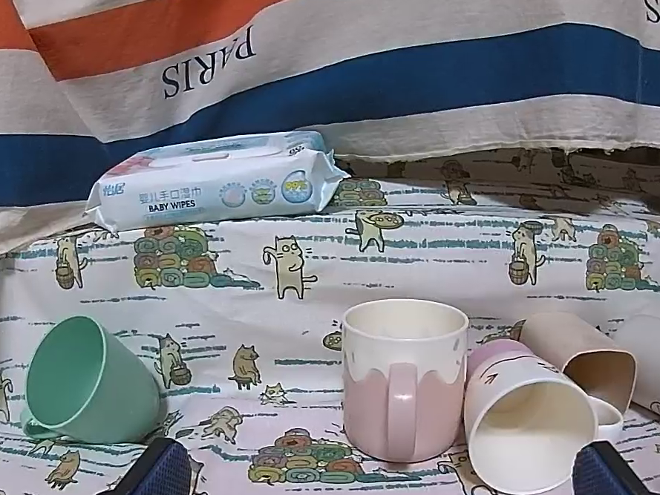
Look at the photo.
For the pink mug, the width is 8 centimeters.
The straight-line distance between the pink mug @ (403, 348) and the beige cup @ (568, 341) is 15 centimeters.
